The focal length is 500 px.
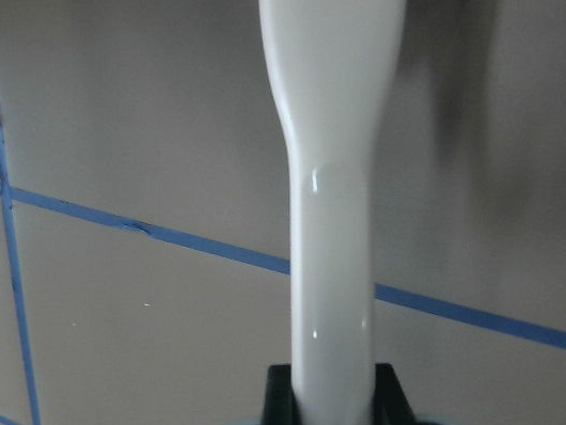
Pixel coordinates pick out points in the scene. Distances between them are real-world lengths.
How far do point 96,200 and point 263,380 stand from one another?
0.16 m

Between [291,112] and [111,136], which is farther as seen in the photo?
[111,136]

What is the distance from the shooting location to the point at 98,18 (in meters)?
0.29

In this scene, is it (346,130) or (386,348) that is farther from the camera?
(386,348)

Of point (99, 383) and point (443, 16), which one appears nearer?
point (443, 16)

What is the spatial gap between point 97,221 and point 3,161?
0.276ft

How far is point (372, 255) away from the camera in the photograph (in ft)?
0.45

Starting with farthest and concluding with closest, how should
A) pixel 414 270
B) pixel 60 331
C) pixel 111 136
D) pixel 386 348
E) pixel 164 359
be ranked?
pixel 60 331, pixel 164 359, pixel 111 136, pixel 386 348, pixel 414 270

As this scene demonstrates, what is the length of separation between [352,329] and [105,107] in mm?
235

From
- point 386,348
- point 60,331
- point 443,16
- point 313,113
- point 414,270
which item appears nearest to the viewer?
point 313,113

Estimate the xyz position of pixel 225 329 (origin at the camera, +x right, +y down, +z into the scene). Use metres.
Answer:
(-0.037, 0.077, 0.326)

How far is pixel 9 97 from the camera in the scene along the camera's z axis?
0.33 metres

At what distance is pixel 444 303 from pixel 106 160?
0.729 feet

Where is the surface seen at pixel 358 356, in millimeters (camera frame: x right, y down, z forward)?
(21, 39, 135)

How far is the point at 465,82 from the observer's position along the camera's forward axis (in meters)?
0.23

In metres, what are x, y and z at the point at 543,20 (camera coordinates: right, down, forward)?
(0.110, -0.081, 0.208)

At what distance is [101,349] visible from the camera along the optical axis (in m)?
0.38

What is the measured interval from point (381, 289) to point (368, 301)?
143 millimetres

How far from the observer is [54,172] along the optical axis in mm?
339

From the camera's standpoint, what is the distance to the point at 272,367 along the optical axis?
6.13 inches

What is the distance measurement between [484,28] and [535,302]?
0.14 meters

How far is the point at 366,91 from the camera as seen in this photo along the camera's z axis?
13.4 cm

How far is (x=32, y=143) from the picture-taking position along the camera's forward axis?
33.8 cm
